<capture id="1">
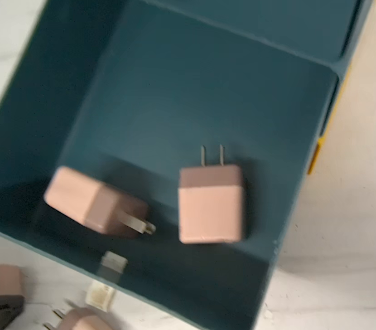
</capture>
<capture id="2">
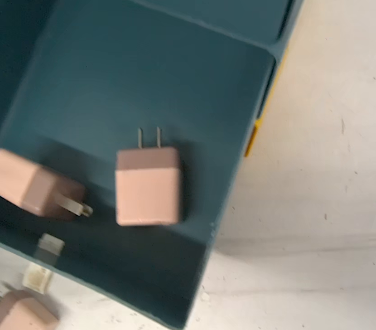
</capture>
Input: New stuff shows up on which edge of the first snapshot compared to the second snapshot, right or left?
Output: left
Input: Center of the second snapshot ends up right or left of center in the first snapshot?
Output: right
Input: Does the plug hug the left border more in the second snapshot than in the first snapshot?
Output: yes
